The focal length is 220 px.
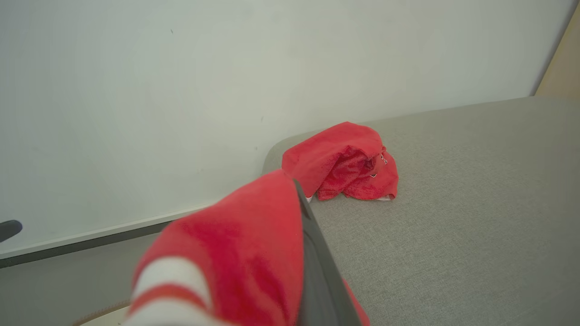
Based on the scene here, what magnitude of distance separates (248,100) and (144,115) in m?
0.279

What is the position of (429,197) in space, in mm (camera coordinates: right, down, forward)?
(218, 26, 344)

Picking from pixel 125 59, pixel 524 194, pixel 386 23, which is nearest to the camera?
pixel 524 194

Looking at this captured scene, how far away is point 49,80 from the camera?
47.8 centimetres

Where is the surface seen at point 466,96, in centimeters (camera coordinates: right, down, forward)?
(67.8, -32.5, 82.4)

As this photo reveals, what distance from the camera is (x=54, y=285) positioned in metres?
0.595

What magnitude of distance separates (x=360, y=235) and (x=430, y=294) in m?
0.106

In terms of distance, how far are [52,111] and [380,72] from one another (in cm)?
89.5

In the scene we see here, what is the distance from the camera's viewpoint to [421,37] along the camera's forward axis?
64.4 centimetres

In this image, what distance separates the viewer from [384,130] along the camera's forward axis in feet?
1.734

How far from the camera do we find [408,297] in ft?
0.819

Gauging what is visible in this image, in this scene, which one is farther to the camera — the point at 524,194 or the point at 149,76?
the point at 149,76

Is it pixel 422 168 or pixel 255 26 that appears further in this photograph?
pixel 255 26

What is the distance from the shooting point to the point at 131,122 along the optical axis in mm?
580

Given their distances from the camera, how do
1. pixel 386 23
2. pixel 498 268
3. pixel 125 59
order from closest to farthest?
pixel 498 268, pixel 125 59, pixel 386 23

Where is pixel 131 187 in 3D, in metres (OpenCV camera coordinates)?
(-0.491, 0.020, 0.676)

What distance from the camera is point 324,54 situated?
620 mm

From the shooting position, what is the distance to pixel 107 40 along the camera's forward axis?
47.4 centimetres

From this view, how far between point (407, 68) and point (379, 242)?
2.097ft

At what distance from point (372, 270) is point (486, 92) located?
977 mm

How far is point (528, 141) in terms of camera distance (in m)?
0.438

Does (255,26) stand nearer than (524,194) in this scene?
No

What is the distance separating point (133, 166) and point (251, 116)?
1.237 feet
